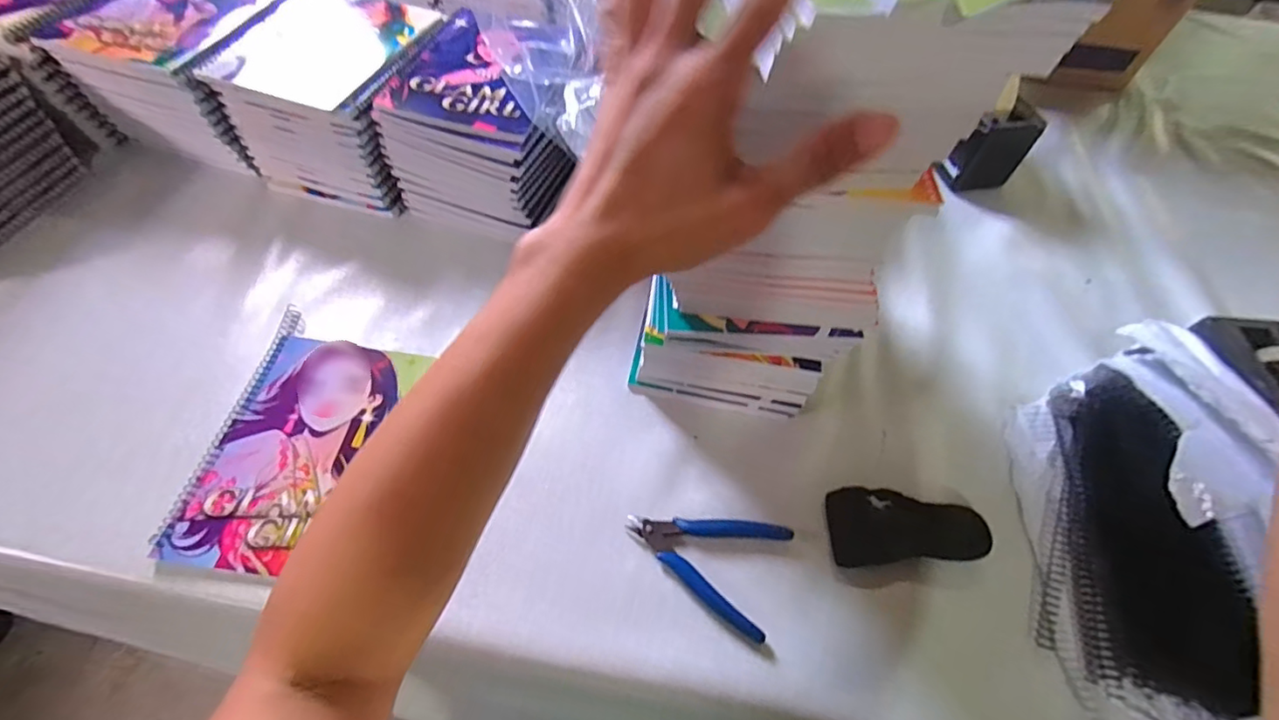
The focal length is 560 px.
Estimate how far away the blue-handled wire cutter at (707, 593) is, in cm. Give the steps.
Edge pixels: (628, 532), (794, 533)
True span across the view ≈ 12.7 cm
Apparent span = sqrt((794 - 628)^2 + (533 - 532)^2) = 166 px
Distance from the camera = focal length * true span / apparent span = 560 * 12.7 / 166 = 42.8 cm
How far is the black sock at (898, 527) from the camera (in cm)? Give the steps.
Edge pixels: (826, 529), (984, 519)
True span across the view ≈ 12.3 cm
Apparent span = sqrt((984 - 826)^2 + (529 - 519)^2) = 158 px
Distance from the camera = focal length * true span / apparent span = 560 * 12.3 / 158 = 43.6 cm
